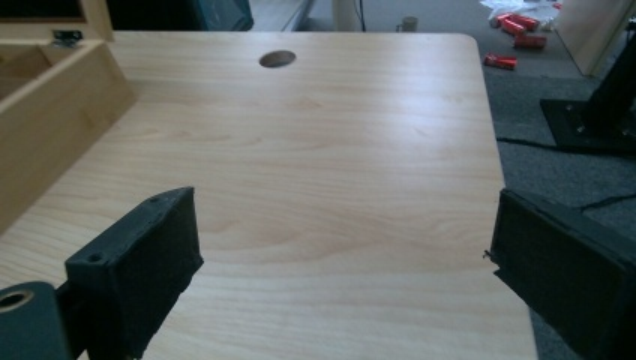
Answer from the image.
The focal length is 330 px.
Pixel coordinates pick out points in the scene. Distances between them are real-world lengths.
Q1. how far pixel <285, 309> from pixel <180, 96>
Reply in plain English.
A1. That's roughly 11.7 inches.

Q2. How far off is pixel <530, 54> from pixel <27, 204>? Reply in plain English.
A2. approx 80.9 inches

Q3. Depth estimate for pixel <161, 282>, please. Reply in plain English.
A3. Approximately 2.8 inches.

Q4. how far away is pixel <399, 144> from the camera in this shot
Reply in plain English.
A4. Maybe 11.5 inches.

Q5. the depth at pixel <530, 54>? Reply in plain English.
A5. That's 65.9 inches.

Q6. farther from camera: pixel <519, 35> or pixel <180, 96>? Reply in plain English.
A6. Pixel <519, 35> is more distant.

